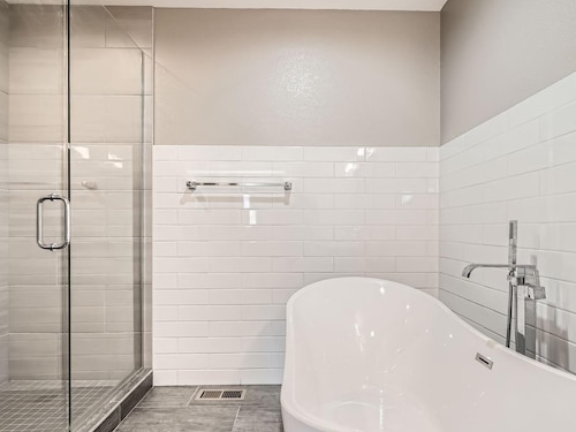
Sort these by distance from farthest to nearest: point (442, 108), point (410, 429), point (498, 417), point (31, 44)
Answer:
point (442, 108), point (31, 44), point (410, 429), point (498, 417)

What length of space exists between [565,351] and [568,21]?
118 cm

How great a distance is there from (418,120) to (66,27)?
2107 millimetres

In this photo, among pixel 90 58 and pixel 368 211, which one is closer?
pixel 90 58

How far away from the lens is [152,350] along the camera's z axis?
261 cm

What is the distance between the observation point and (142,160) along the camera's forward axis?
8.52 ft

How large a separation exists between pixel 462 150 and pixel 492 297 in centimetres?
88

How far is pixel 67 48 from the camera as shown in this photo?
2.05 metres

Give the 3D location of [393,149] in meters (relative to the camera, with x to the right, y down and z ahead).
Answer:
(0.71, -0.45, 2.63)

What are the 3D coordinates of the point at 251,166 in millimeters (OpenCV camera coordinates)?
(-238, -328, 2629)

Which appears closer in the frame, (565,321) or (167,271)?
(565,321)

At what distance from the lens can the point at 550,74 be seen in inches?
58.2

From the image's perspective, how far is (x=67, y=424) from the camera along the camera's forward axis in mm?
1830

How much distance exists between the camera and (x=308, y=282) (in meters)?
2.60

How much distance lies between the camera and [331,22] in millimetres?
2638

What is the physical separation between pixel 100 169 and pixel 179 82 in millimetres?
818

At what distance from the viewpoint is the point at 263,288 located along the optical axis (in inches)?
103

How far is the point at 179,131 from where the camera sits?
2655 mm

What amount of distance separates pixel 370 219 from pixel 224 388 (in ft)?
4.78

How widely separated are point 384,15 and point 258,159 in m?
1.28

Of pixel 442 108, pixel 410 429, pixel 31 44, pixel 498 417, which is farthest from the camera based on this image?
pixel 442 108

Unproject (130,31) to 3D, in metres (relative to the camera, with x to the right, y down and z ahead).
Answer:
(-1.02, -1.20, 2.64)

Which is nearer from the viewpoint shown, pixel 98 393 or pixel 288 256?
pixel 98 393
